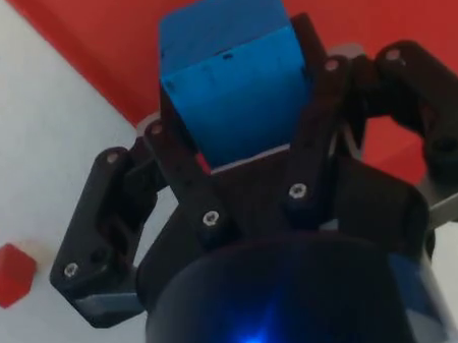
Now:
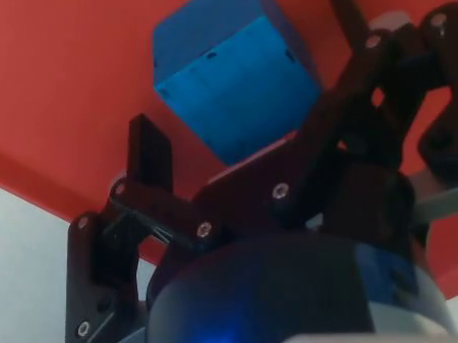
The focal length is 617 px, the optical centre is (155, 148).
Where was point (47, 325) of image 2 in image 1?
[40, 207]
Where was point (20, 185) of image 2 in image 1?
[71, 53]
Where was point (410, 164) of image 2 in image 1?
hidden
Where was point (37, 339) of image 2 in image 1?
[25, 221]
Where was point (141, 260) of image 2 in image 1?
hidden
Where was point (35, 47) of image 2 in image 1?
out of view
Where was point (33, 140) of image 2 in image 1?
[92, 14]
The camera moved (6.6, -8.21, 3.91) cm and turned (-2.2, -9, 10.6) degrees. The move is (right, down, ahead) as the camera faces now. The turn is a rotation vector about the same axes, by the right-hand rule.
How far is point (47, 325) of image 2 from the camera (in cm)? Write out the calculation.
Match in image 1: (40, 207)
Lens distortion: small
With the camera's turn undone = (40, 207) rotated by (2.2, 9, -10.6) degrees = (148, 193)
Shift in y = 193 − 325 = -132 px
Pixels from centre = 193 − 148 = 45 px
Depth = (focal length × move down − pixels from centre × move ahead) / shift = (617 × (-8.21) − 45 × 3.91) / (-132) = (-5065.57 − 175.95) / (-132) = -5241.52 / (-132) = 39.7 cm
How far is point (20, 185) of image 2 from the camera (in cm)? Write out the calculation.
Match in image 1: (71, 53)
Lens distortion: small
With the camera's turn undone = (71, 53) rotated by (2.2, 9, -10.6) degrees = (150, 38)
Shift in y = 38 − 185 = -147 px
Pixels from centre = 38 − 148 = -110 px
Depth = (focal length × move down − pixels from centre × move ahead) / shift = (617 × (-8.21) − (-110) × 3.91) / (-147) = (-5065.57 − (-430.1)) / (-147) = -4635.47 / (-147) = 31.5 cm
